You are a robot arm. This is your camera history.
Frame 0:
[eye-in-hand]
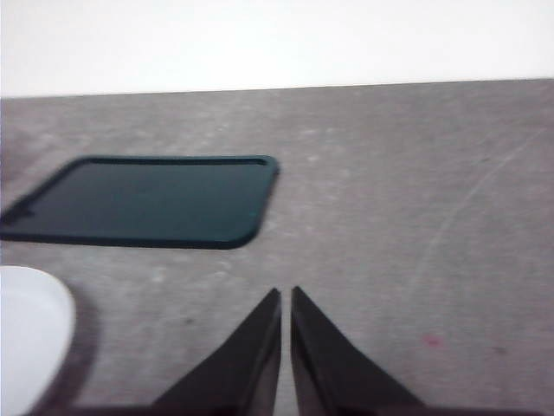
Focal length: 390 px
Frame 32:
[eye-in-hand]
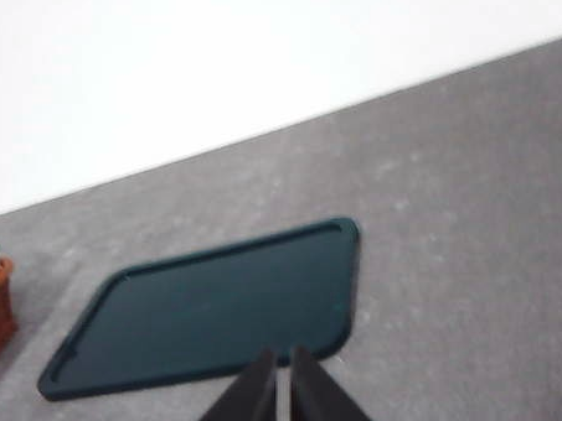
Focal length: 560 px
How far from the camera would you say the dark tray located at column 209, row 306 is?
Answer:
0.463 metres
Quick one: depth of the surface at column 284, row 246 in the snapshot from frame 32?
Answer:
0.498 metres
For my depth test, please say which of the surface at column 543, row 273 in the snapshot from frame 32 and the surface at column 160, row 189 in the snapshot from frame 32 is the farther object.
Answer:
the surface at column 160, row 189 in the snapshot from frame 32
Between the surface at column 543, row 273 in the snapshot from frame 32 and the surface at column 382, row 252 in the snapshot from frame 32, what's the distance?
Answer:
0.121 metres
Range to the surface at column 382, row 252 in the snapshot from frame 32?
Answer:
0.439 metres
